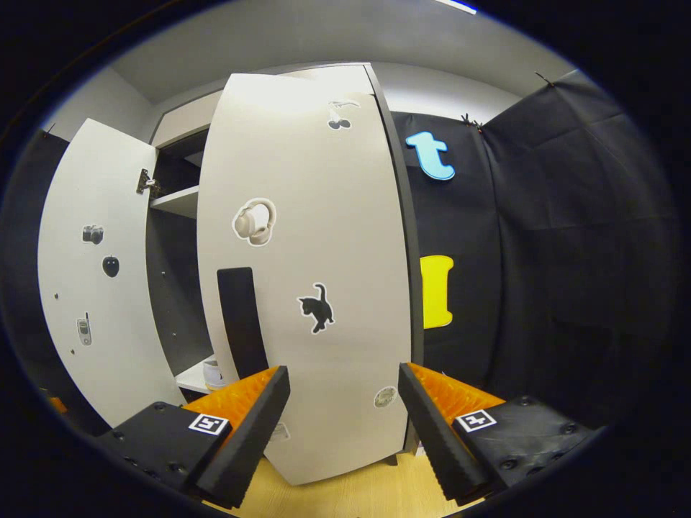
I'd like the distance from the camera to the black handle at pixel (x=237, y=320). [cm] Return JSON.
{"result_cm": 22.0}
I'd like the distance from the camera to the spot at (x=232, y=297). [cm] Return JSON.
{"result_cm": 22.2}
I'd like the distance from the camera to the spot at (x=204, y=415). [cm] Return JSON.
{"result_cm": 6.3}
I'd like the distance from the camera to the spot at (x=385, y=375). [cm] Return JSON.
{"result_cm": 28.0}
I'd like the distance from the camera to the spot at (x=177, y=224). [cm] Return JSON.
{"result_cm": 44.9}
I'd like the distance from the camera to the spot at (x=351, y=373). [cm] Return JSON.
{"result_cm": 27.2}
